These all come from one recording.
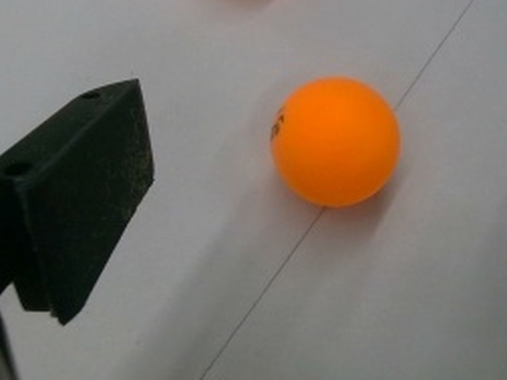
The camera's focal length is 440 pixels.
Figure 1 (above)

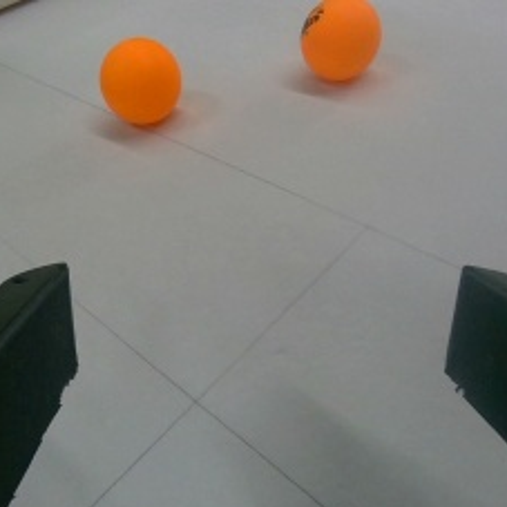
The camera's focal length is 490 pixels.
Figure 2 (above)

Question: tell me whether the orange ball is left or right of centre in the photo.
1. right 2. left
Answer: 2.

